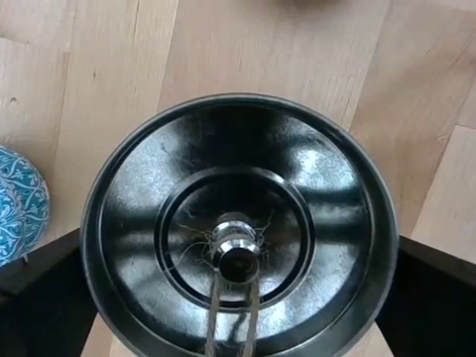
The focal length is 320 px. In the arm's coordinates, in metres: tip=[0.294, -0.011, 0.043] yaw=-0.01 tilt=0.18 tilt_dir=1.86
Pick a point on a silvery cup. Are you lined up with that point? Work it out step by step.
Silvery cup: at (239, 226)
Spot straight below the gripper: (233, 232)
Offset right in the picture ≈ 0.000 m
Offset up in the picture ≈ 0.012 m
Picture right, in the arm's axes = (cos(yaw), sin(yaw)) = (cos(-0.01), sin(-0.01)) = (1.000, -0.010)
Picture up, in the arm's axes = (-sin(yaw), cos(yaw)) = (0.010, 1.000)
Move = offset right × picture right + offset up × picture up = 0.000 × (1.000, -0.010) + 0.012 × (0.010, 1.000) = (0.000, 0.012) m
Target = tip + move = (0.294, -0.011) + (0.000, 0.012) = (0.294, 0.001) m
Length of the move = √(0.000² + 0.012²) = 0.012 m
Lined up (within 0.02 m)? 0.012 < 0.02, so yes
